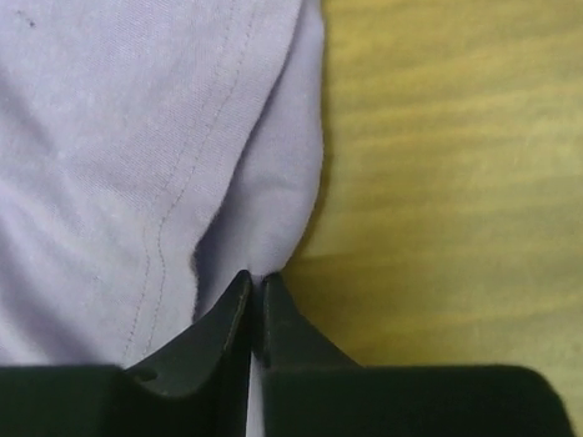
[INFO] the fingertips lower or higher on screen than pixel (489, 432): higher
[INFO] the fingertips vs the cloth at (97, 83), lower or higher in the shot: lower
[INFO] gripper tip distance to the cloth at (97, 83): 80 mm
